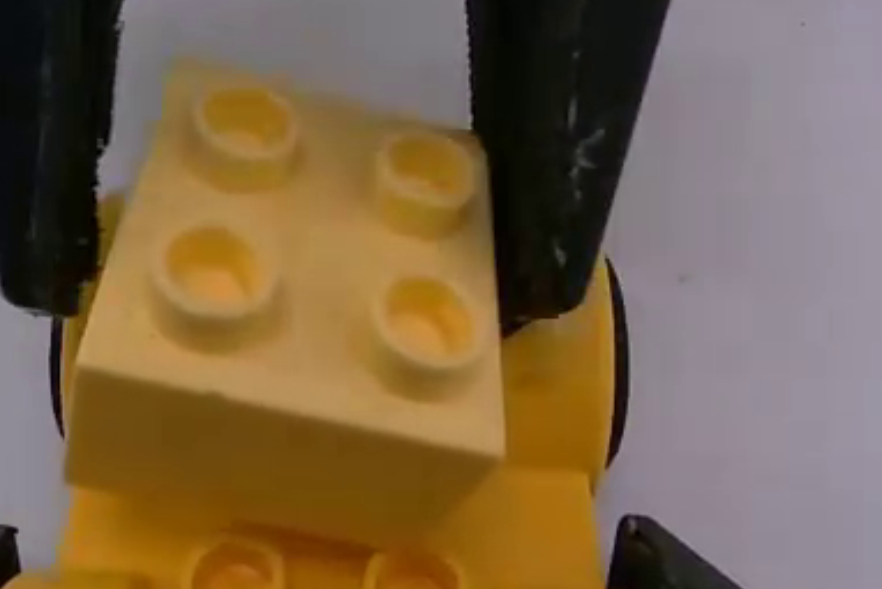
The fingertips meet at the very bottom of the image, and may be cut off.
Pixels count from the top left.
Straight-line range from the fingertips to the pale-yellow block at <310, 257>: 3.9cm.
